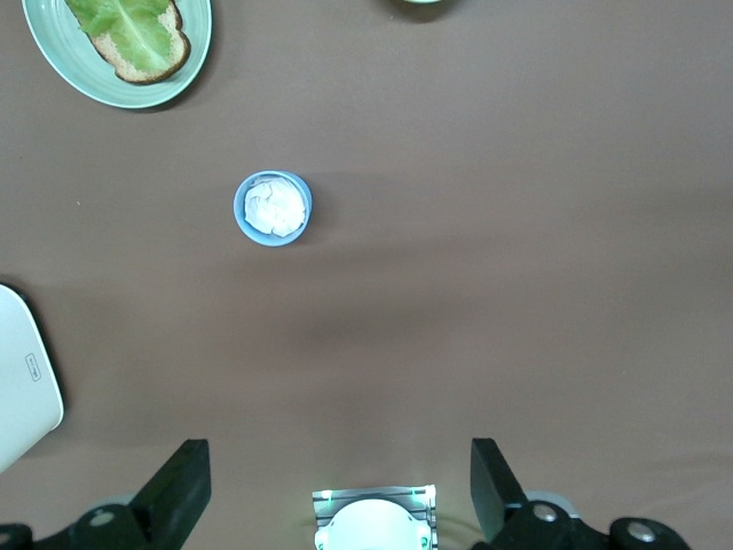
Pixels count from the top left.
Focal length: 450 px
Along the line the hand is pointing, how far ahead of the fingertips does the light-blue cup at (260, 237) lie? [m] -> The light-blue cup at (260, 237): 0.322 metres.
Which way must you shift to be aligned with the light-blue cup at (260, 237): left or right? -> Hmm, left.
